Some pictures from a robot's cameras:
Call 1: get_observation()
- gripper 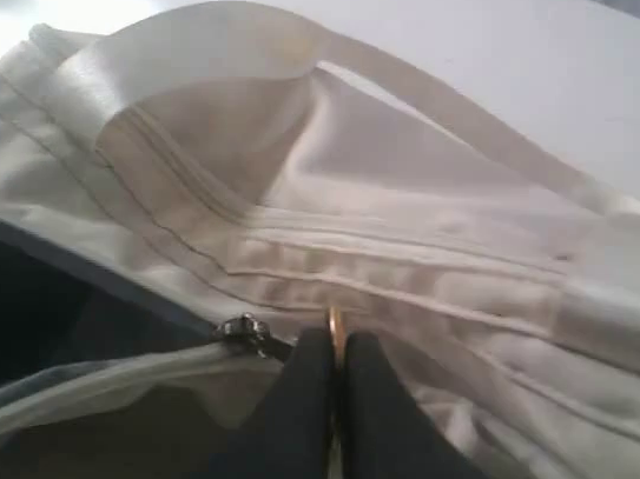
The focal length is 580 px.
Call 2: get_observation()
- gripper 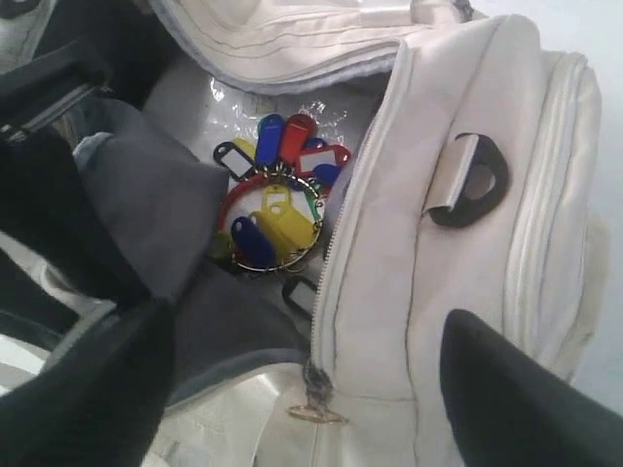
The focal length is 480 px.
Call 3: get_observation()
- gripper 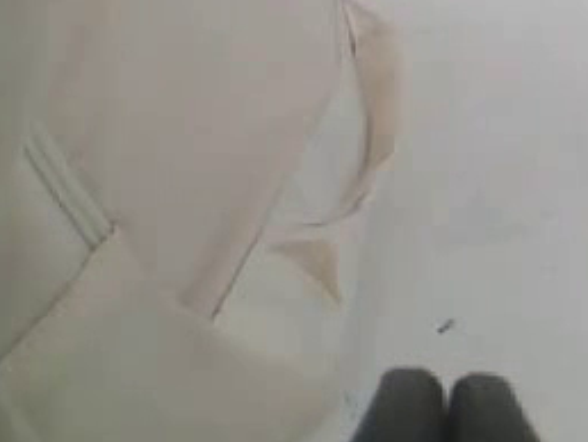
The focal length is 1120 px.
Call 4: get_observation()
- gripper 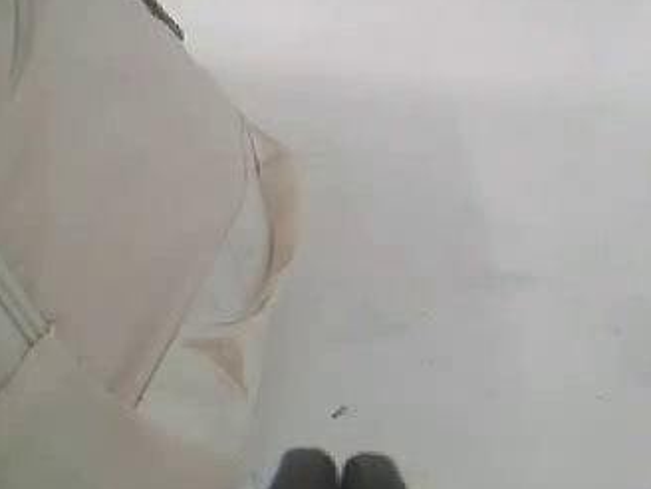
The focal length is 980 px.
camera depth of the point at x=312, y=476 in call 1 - 70 millimeters
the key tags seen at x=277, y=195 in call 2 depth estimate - 379 millimeters
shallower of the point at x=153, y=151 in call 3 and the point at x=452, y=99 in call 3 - the point at x=153, y=151 in call 3
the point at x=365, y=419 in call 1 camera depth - 84 millimeters
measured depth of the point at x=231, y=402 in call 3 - 305 millimeters
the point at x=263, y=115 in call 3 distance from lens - 340 millimeters
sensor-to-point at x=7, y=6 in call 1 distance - 707 millimeters
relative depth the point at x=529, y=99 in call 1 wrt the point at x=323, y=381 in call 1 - 263 millimeters
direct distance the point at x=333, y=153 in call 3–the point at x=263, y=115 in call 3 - 36 millimeters
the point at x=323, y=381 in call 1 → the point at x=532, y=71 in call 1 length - 334 millimeters
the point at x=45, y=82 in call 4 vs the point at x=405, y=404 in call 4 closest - the point at x=45, y=82 in call 4
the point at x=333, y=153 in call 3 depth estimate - 367 millimeters
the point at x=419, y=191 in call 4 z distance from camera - 473 millimeters
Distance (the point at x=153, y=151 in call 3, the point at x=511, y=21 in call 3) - 247 millimeters
